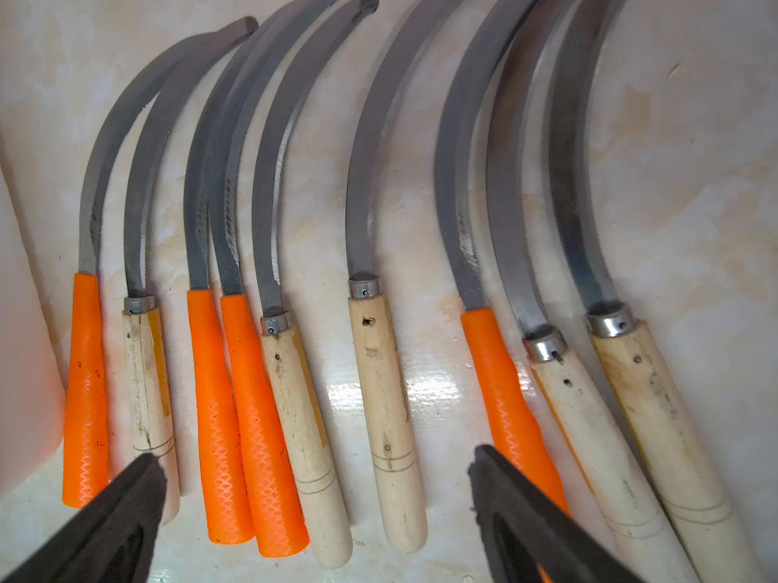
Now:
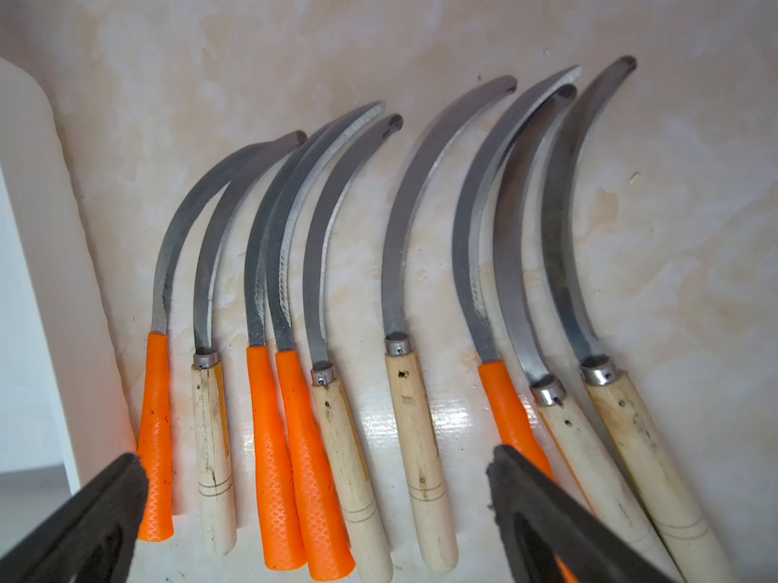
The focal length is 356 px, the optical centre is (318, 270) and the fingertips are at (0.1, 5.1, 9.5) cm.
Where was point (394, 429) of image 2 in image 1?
[358, 388]
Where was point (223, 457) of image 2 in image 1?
[161, 417]
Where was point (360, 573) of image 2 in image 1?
[315, 550]
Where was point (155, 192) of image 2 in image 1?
[78, 100]
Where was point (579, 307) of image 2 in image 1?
[591, 241]
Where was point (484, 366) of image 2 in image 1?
[468, 314]
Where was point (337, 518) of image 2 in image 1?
[290, 488]
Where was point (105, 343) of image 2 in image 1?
[26, 287]
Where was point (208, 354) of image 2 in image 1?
[141, 297]
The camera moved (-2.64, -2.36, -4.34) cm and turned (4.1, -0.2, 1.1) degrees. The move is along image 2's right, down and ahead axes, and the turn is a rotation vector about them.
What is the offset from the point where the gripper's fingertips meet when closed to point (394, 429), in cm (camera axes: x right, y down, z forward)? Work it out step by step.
In image 1: (358, 388)
Lens distortion: small
With the camera's turn undone = (358, 388) rotated by (-4.1, 0.2, -1.1) degrees = (363, 416)
Shift in x = 363 − 394 = -31 px
Pixels from centre = 363 − 318 = 45 px
Depth = (focal length × move right − pixels from centre × move ahead) ÷ shift = (356 × (-2.64) − 45 × (-4.34)) ÷ (-31) = (-939.84 − (-195.3)) ÷ (-31) = -744.54 ÷ (-31) = 24.0 cm
Right of the camera ≈ 5.2 cm
Down from the camera ≈ 10.0 cm
From the fingertips = (right, down, depth) − fingertips = (5.2, 10.0, 24.0) − (0.1, 5.1, 9.5) = (5.1, 4.9, 14.5) cm
Would closing now pinch that exact spot? no
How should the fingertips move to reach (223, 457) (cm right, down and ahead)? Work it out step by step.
In image 1: (161, 417)
Lens distortion: small
With the camera's turn undone = (161, 417) rotated by (-4.1, 0.2, -1.1) degrees = (160, 451)
Shift in x = 160 − 223 = -63 px
Pixels from centre = 160 − 318 = -158 px
Depth = (focal length × move right − pixels from centre × move ahead) ÷ shift = (356 × (-2.64) − (-158) × (-4.34)) ÷ (-63) = (-939.84 − 685.72) ÷ (-63) = -1625.56 ÷ (-63) = 25.8 cm
Right of the camera ≈ -6.9 cm
Down from the camera ≈ 12.7 cm
From the fingertips = (right, down, depth) − fingertips = (-6.9, 12.7, 25.8) − (0.1, 5.1, 9.5) = (-7.0, 7.6, 16.3) cm
Would closing now pinch that exact spot? no
